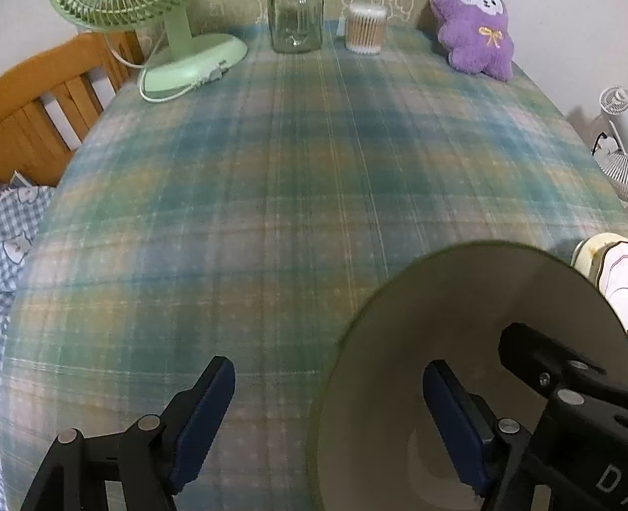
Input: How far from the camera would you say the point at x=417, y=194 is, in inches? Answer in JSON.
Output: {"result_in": 9.3}
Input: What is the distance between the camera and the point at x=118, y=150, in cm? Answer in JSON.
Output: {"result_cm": 28.0}
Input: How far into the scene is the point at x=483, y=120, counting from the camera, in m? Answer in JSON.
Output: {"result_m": 0.302}
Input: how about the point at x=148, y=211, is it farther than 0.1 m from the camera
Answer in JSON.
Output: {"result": true}
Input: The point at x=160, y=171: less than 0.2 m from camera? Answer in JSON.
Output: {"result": false}
